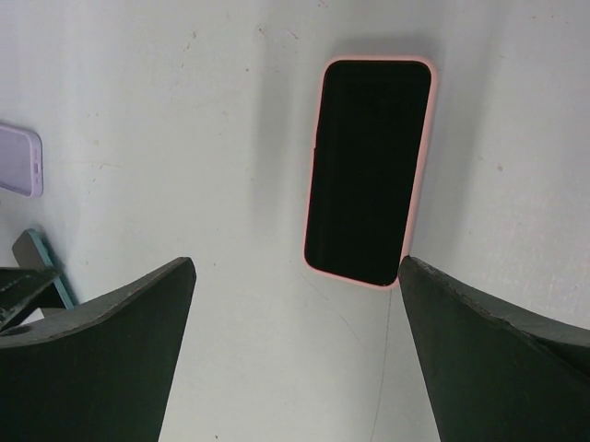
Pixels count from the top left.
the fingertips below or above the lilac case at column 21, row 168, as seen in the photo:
Below.
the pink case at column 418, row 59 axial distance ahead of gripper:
12.8 cm.
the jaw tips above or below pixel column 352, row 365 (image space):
Above.
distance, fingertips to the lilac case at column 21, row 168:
41.9 cm.
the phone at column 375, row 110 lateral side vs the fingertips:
Right.
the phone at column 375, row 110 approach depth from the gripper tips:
11.7 cm.
